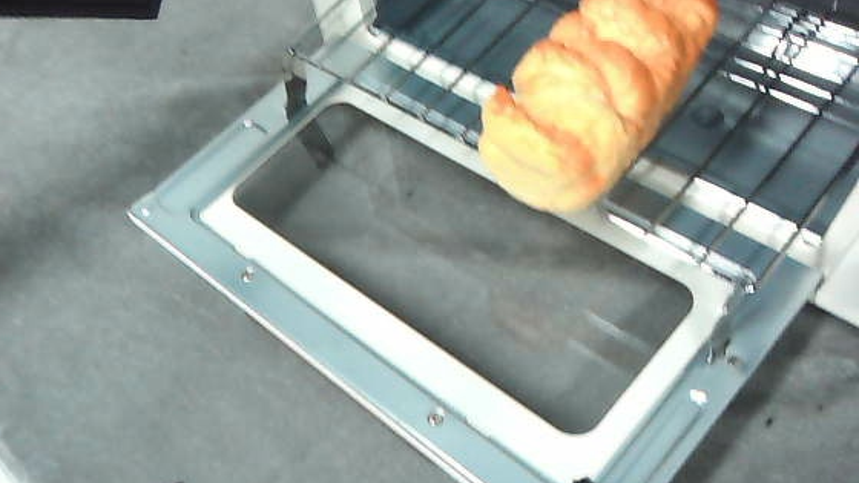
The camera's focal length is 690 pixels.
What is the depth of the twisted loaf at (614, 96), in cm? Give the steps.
True size: about 5.6 cm
Edge pixels: (547, 37), (656, 132)
Size in the image = sqrt((656 - 547)^2 + (132 - 37)^2) = 145 px
Depth = focal length * true size / size in the image = 690 * 5.6 / 145 = 26.6 cm
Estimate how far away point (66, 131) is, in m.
0.46
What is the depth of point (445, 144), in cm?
38.0
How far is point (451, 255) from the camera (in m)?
0.37
